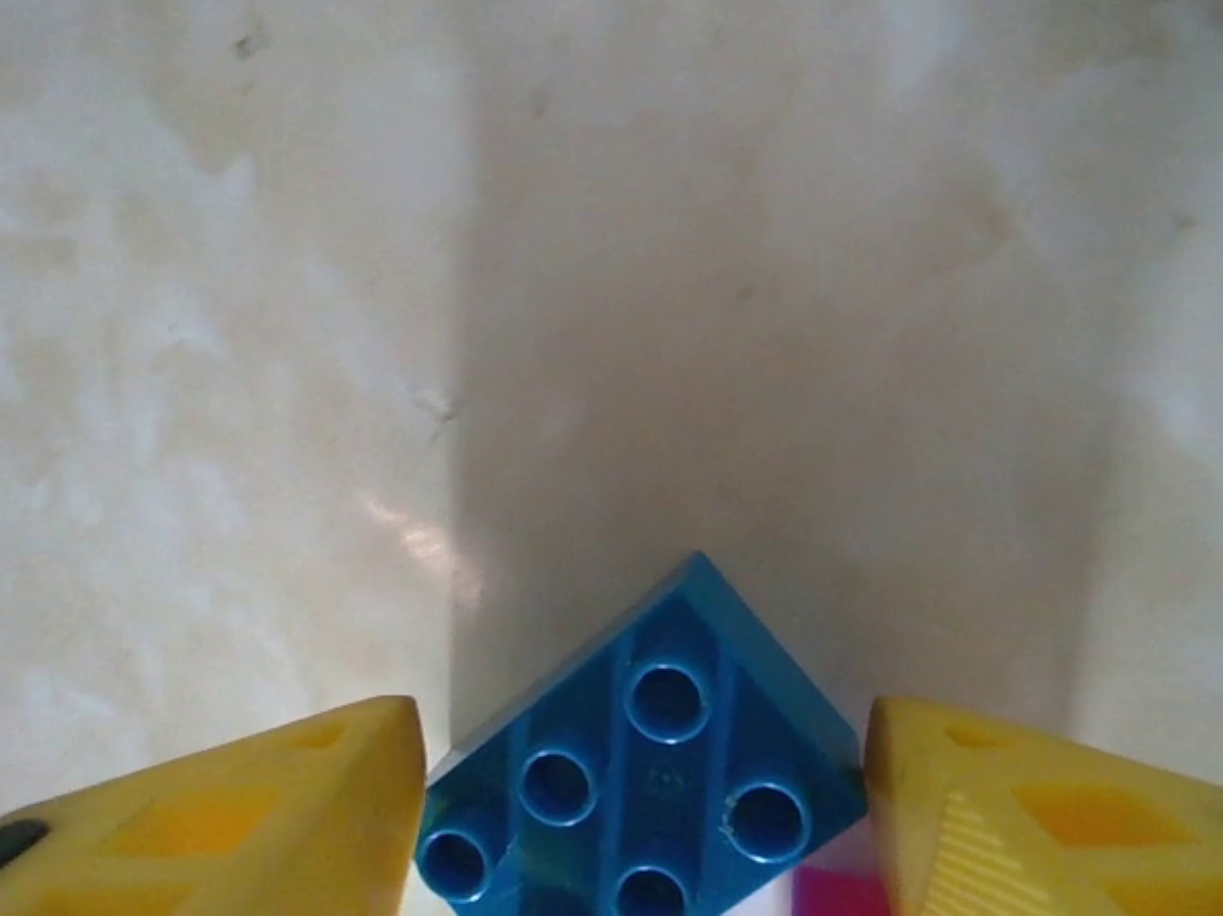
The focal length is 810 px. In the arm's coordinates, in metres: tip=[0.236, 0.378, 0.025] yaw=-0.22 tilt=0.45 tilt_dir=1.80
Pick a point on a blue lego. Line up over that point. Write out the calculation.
Blue lego: pixel (651, 784)
Spot straight below the gripper: (645, 737)
Error right in the image ≈ 0.002 m
Error up in the image ≈ -0.003 m
Image right, in the arm's axes = (cos(yaw), sin(yaw)) = (cos(-0.22), sin(-0.22)) = (0.976, -0.218)
Image up, in the arm's axes = (-sin(yaw), cos(yaw)) = (0.218, 0.976)
Move = error right × image right + error up × image up = 0.002 × (0.976, -0.218) + (-0.003) × (0.218, 0.976) = (0.001, -0.003) m
Goal = tip + move = (0.236, 0.378) + (0.001, -0.003) = (0.237, 0.375) m
Distance to move = √(0.001² + (-0.003)²) = 0.003 m
Lined up already (within 0.02 m)? 0.003 < 0.02, so yes
